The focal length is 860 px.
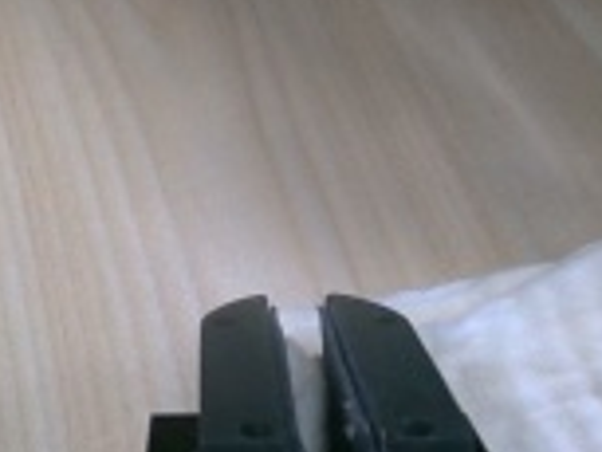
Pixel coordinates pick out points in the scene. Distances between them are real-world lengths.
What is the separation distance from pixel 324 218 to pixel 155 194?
0.03 meters

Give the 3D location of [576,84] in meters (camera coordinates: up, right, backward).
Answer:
(0.023, 0.044, -0.147)

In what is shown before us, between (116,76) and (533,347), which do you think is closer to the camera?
(533,347)

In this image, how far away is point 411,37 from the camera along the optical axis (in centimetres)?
15.5

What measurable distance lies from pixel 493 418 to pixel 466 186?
0.169 ft

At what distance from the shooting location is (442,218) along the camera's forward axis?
13.3 centimetres

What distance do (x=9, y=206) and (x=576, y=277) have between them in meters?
0.09

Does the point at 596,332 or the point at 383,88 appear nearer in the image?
the point at 596,332

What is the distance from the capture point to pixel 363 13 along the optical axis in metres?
0.16

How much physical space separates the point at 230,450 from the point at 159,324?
0.171 ft

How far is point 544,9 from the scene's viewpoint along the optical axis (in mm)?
157

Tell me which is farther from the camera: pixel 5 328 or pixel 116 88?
pixel 116 88

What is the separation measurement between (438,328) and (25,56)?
9.5 cm

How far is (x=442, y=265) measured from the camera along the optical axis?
0.13 m

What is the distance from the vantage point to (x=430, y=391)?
0.266 feet

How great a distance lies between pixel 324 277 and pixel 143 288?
1.08 inches

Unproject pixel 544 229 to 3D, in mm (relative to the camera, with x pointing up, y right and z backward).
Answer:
(-1, 36, -131)

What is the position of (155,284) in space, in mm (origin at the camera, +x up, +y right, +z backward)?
(-9, -22, -128)

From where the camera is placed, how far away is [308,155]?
14.2 cm

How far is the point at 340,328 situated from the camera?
9.3 cm

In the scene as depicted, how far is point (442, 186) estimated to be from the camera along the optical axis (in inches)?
5.38
